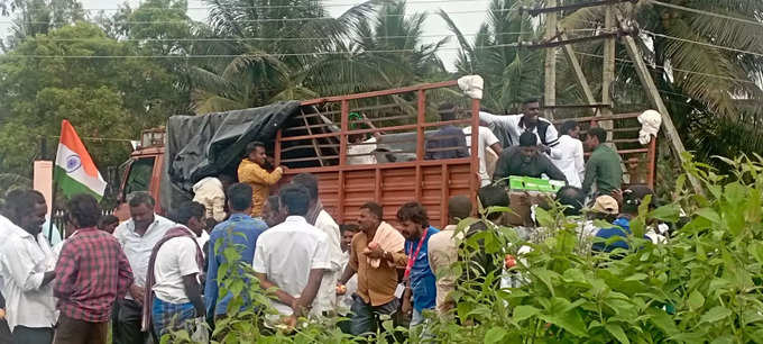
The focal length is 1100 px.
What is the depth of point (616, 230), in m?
6.578
